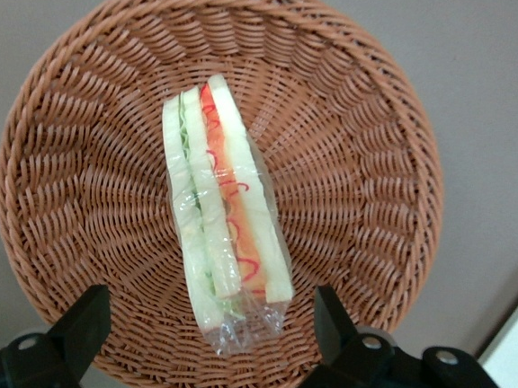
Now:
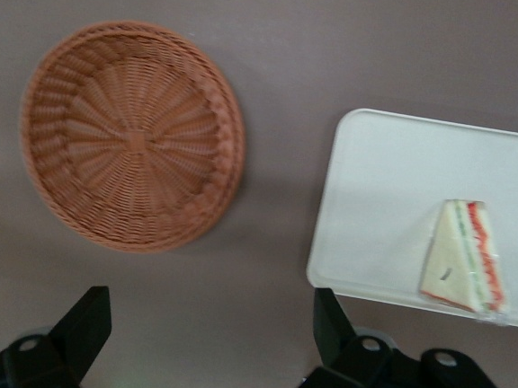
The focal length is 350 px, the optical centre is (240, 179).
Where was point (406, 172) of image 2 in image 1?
out of view
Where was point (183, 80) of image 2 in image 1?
[334, 129]
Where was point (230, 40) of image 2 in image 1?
[431, 89]
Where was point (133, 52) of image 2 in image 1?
[269, 53]
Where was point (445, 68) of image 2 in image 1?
out of view
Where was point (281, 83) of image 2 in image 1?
[480, 184]
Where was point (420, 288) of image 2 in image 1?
out of view
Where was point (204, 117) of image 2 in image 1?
[346, 201]
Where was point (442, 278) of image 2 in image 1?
out of view
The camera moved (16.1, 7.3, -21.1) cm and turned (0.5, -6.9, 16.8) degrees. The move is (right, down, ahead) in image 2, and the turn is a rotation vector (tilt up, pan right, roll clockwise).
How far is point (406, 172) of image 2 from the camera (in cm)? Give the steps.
Match in image 1: out of view, so can't triangulate
Estimated depth ≈ 47.1 cm
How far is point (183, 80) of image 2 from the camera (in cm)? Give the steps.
Match in image 1: (334, 129)
Lens distortion: small
With the camera's turn undone = (334, 129) rotated by (-0.5, 6.9, -16.8) degrees = (361, 98)
Shift in x = 361 − 183 = 178 px
Pixels from centre = 361 − 240 = 121 px
Depth = (focal length × move right − pixels from centre × move ahead) ÷ shift = (350 × 16.1 − 121 × (-21.1)) ÷ 178 = (5635 − (-2553.1)) ÷ 178 = 8188.1 ÷ 178 = 46.0 cm
